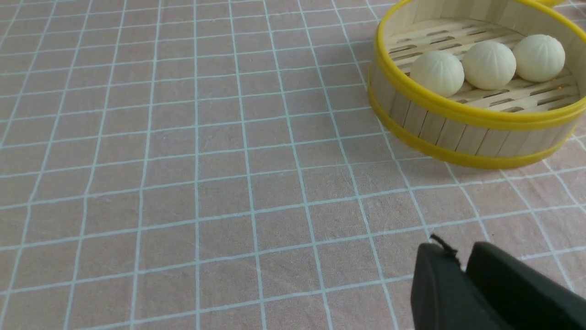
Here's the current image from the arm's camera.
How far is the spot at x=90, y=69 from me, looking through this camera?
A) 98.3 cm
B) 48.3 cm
B)
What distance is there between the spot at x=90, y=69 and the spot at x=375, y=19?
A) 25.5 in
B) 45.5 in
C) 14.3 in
C)
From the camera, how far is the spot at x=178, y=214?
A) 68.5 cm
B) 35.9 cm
B)
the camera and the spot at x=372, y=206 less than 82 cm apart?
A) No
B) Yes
B)
